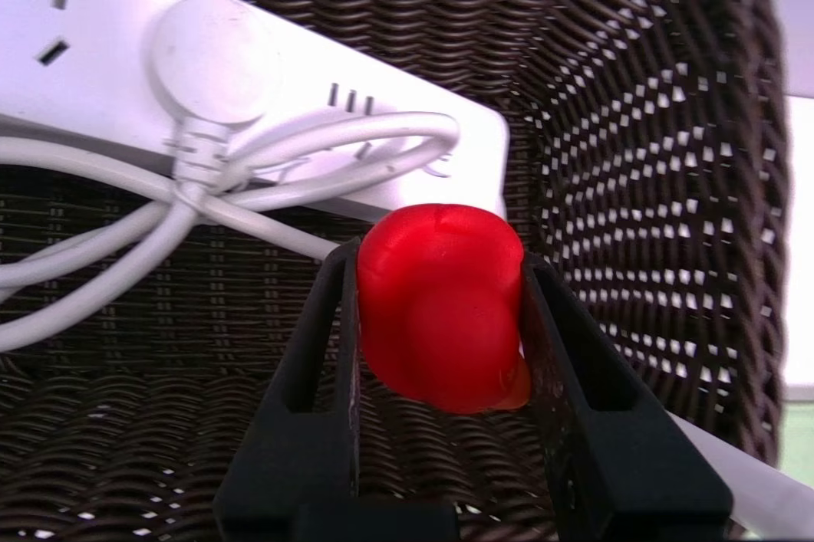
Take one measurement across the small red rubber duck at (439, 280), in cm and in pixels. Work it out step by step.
Real size ≈ 5.2 cm
Opposite edges: (435, 204), (448, 411)
Apparent size = √((448 − 435)² + (411 − 204)²) = 207 px
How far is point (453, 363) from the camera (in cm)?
11.2
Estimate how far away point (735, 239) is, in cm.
14.5
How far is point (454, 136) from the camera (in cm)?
14.4
